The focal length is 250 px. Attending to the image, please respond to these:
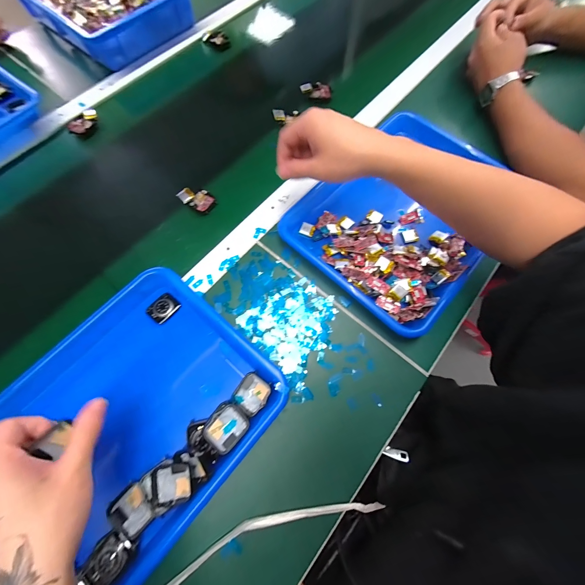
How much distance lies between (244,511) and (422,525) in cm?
19.2

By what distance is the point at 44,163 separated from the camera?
0.470 m

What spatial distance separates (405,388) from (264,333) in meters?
0.194

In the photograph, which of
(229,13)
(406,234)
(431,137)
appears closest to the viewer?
(406,234)

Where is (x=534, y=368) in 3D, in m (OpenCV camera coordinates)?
(0.226, 0.071, 0.236)

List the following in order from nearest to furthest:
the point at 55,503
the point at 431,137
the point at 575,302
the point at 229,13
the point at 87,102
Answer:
the point at 55,503, the point at 575,302, the point at 431,137, the point at 87,102, the point at 229,13

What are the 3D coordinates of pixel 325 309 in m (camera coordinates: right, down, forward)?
(0.046, 0.023, 0.351)

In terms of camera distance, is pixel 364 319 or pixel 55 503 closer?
pixel 55 503

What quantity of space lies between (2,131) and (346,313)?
2.093ft

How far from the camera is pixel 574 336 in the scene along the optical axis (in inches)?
8.30

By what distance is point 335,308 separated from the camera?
0.352 m

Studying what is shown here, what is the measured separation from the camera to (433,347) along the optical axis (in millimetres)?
337

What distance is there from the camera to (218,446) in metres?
0.274

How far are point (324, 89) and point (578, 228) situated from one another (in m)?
0.452

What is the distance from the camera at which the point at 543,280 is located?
239 millimetres

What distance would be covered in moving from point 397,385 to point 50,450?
35.8cm

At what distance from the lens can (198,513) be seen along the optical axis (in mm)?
258

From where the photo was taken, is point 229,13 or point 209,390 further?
point 229,13

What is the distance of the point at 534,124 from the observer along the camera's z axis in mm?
394

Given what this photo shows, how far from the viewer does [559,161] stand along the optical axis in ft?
1.195

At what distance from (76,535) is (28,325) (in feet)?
1.061

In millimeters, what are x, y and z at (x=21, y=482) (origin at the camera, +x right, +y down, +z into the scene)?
(-195, 137, 182)

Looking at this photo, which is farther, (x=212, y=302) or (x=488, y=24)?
(x=488, y=24)
